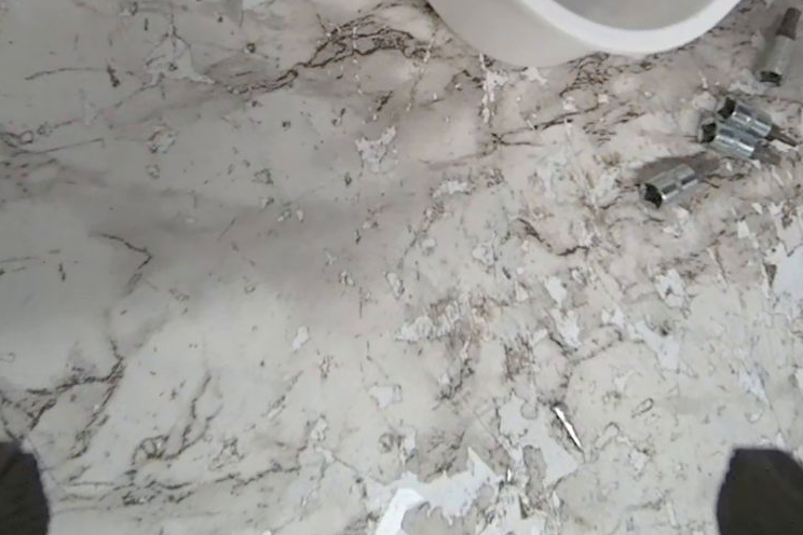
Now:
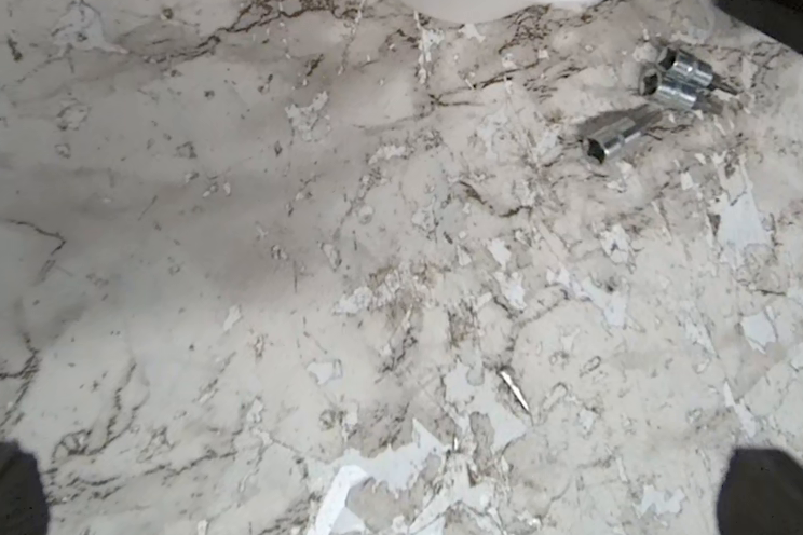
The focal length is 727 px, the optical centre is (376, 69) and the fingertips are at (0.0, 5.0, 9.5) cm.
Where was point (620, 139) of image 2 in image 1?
[678, 185]
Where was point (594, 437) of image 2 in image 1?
[644, 479]
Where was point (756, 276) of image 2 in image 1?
out of view
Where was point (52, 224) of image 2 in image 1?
[140, 240]
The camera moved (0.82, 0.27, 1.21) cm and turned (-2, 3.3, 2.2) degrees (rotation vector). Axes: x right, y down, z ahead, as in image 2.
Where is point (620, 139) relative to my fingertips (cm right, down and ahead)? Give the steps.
Same point in image 1: (678, 185)
Lens distortion: small
Corrected for the turn = (678, 185) rotated by (2, -3.3, -2.2) degrees = (632, 146)
Disparity in x = 632 - 620 = 12 px
Pixels from centre = 632 - 376 = 256 px
Depth = (focal length * move right - pixels from centre * move ahead) / disparity = (727 * 0.82 - 256 * 1.21) / 12 = (596.14 - 309.76) / 12 = 286.38 / 12 = 23.9 cm
Right of the camera: about 8.0 cm
Down from the camera: about 2.1 cm
Offset = (right, down, depth) - fingertips = (8.0, 2.1, 23.9) - (0.0, 5.0, 9.5) = (8.0, -2.9, 14.4) cm
Would the fingertips close on that exact spot? no
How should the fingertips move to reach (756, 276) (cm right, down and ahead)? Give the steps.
Same point in image 1: out of view, so can't triangulate
Estimated depth: about 26.5 cm
Right of the camera: about 13.8 cm
Down from the camera: about 7.0 cm
Offset = (right, down, depth) - fingertips = (13.8, 7.0, 26.5) - (0.0, 5.0, 9.5) = (13.8, 2.0, 17.0) cm
Would the fingertips close on that exact spot? no
